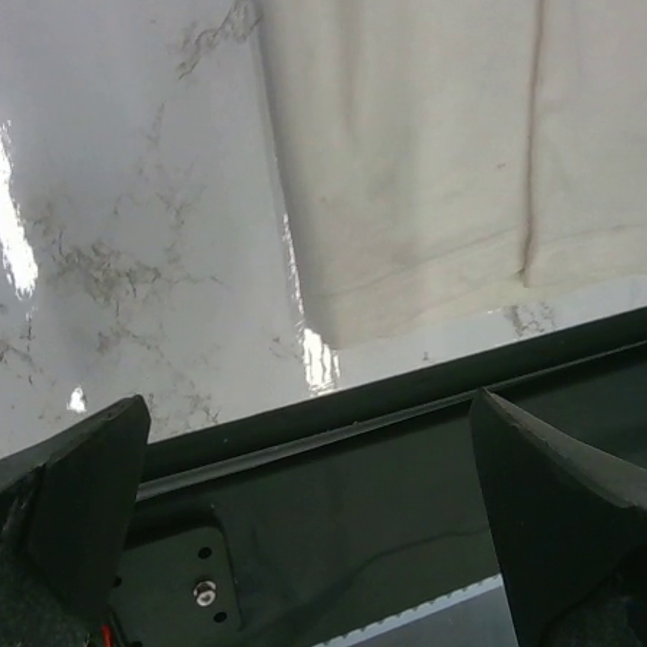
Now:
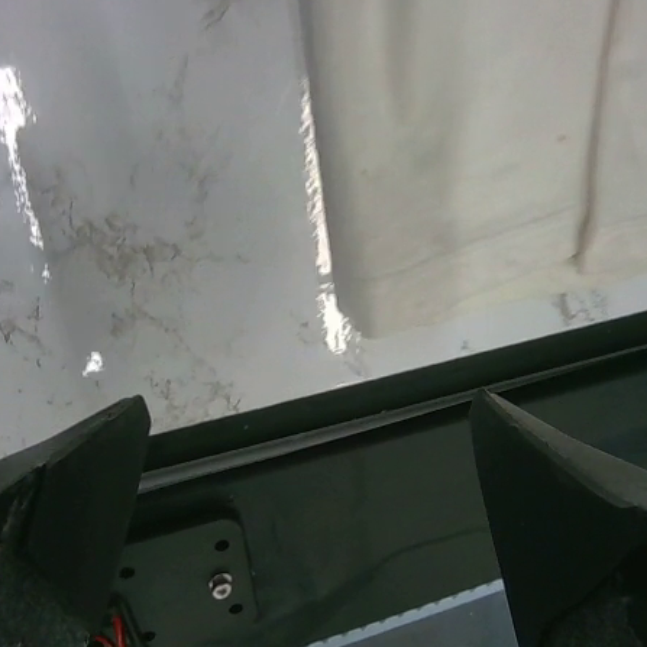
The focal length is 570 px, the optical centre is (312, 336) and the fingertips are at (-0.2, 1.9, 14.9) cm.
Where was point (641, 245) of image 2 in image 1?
[581, 260]
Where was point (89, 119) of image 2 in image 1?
[77, 158]
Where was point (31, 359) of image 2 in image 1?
[23, 376]
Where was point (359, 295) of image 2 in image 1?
[323, 310]
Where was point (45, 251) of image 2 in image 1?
[37, 276]
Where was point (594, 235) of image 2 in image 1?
[536, 252]
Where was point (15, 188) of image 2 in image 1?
[10, 220]
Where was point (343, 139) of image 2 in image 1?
[303, 171]
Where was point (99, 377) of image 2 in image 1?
[86, 392]
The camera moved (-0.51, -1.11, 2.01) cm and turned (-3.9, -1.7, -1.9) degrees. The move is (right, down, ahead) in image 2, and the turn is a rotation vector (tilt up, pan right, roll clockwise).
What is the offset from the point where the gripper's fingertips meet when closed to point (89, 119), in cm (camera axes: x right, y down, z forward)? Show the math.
Match in image 1: (77, 158)
Lens distortion: small
Without the rotation = (77, 158) rotated by (3.9, 1.7, 1.9) degrees = (98, 109)
Disparity in y = 109 - 119 = -10 px
Pixels from centre = 109 - 336 = -227 px
Depth = (focal length * move down - pixels from centre * move ahead) / disparity = (570 * (-1.11) - (-227) * 2.01) / (-10) = (-632.7 - (-456.27)) / (-10) = -176.43 / (-10) = 17.6 cm
Right of the camera = (x - centre x) * depth / focal length = (89 - 312) * 17.6 / 570 = -6.9 cm
Down from the camera = (y - centre y) * depth / focal length = (119 - 336) * 17.6 / 570 = -6.7 cm
Offset = (right, down, depth) - fingertips = (-6.9, -6.7, 17.6) - (-0.2, 1.9, 14.9) = (-6.7, -8.6, 2.7) cm
If I closed now, would that point be between the fingertips? no
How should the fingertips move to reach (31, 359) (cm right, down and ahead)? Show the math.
Match in image 1: (23, 376)
Lens distortion: small
Without the rotation = (23, 376) rotated by (3.9, 1.7, 1.9) degrees = (44, 328)
Disparity in y = 328 - 359 = -31 px
Pixels from centre = 328 - 336 = -8 px
Depth = (focal length * move down - pixels from centre * move ahead) / disparity = (570 * (-1.11) - (-8) * 2.01) / (-31) = (-632.7 - (-16.08)) / (-31) = -616.62 / (-31) = 19.9 cm
Right of the camera = (x - centre x) * depth / focal length = (31 - 312) * 19.9 / 570 = -9.8 cm
Down from the camera = (y - centre y) * depth / focal length = (359 - 336) * 19.9 / 570 = 0.8 cm
Offset = (right, down, depth) - fingertips = (-9.8, 0.8, 19.9) - (-0.2, 1.9, 14.9) = (-9.6, -1.1, 5.0) cm
If I closed now, would that point be between the fingertips? no
